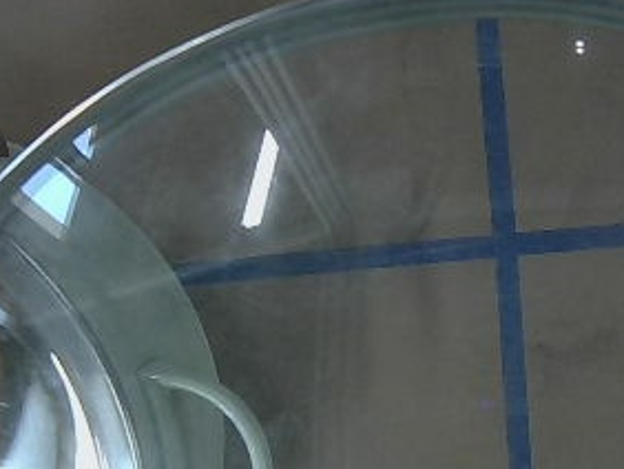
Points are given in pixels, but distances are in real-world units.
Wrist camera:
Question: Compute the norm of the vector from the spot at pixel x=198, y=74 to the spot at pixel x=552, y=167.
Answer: 0.253 m

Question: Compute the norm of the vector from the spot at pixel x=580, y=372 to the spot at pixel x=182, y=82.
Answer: 0.282 m

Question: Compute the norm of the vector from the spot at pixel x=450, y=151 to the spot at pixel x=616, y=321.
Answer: 0.103 m

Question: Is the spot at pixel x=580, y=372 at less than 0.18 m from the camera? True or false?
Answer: false

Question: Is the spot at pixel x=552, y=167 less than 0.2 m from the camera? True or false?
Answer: false

